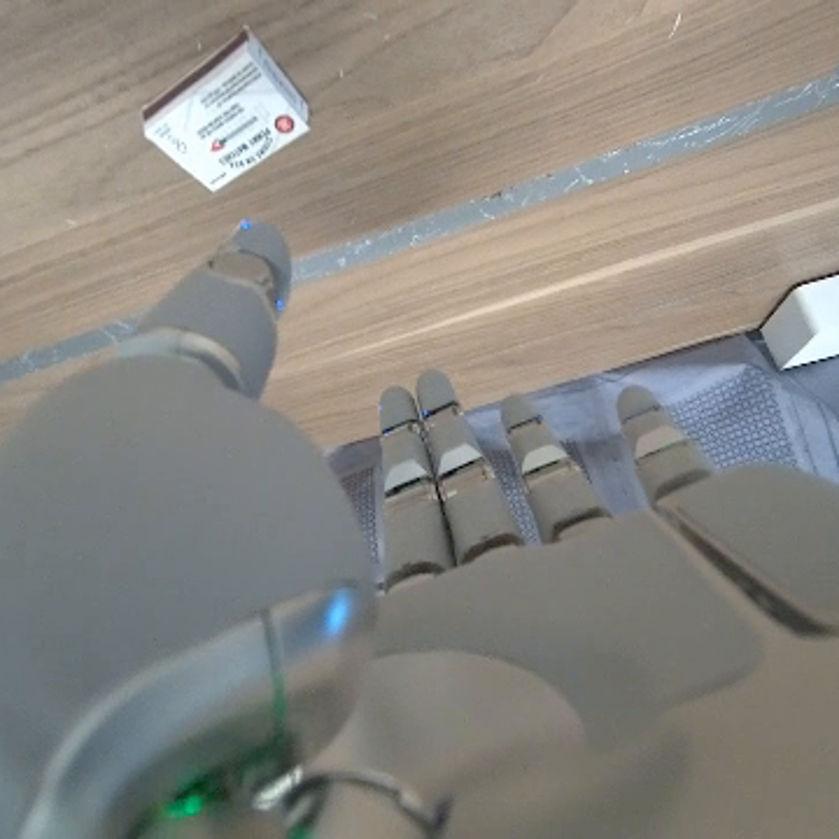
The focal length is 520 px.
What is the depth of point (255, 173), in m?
0.235
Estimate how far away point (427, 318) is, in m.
0.369
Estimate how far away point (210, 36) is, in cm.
18.3
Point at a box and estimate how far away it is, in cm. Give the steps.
Position in the image: (227, 117)
Edge pixels: (174, 159), (283, 75)
Size in pixels = √((283 - 174)² + (159 - 75)²) = 138 px
True size ≈ 5.4 cm
Distance from the camera = focal length × true size / size in pixels = 520 × 5.4 / 138 = 20.3 cm
